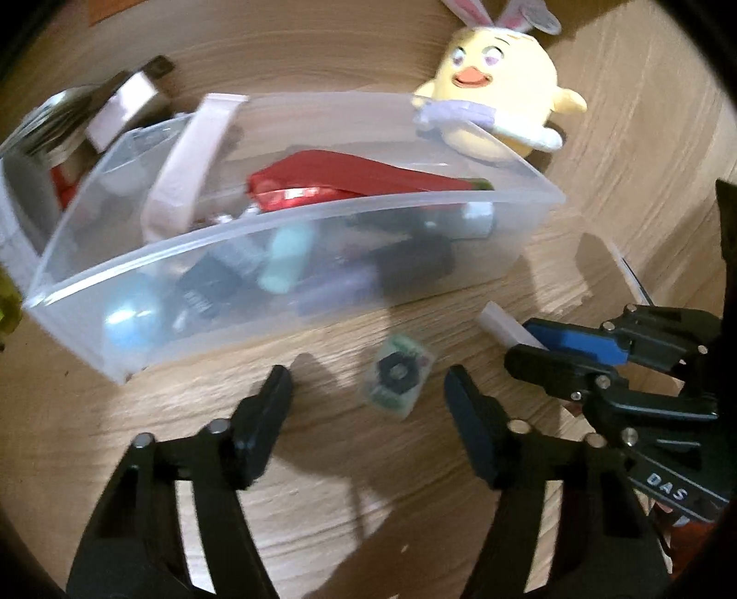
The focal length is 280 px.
[request] What's the distance to point 473,404 from the camera position? I need it in meters. Reply in plain English.
[reply] Point 473,404 lies at roughly 0.084 metres from the camera.
[request] What's the distance to point 545,164 from the camera position? I need it in meters. Reply in plain English.
[reply] Point 545,164 lies at roughly 0.295 metres from the camera.
[request] What's the distance to point 237,72 from the camera position? I need it in meters. Reply in plain English.
[reply] Point 237,72 lies at roughly 0.204 metres from the camera.
[request] What's the distance to point 530,437 from the camera position? I need it in meters. Reply in plain English.
[reply] Point 530,437 lies at roughly 0.064 metres from the camera.
[request] What's the distance to point 437,212 from the camera position? I need it in meters. Reply in plain English.
[reply] Point 437,212 lies at roughly 0.101 metres from the camera.
[request] What's the distance to point 203,153 from the camera position? I need it in meters. Reply in plain English.
[reply] Point 203,153 lies at roughly 0.140 metres from the camera.
[request] Say the depth of point 407,164. I need it in meters. Reply in plain English.
[reply] Point 407,164 lies at roughly 0.254 metres from the camera.
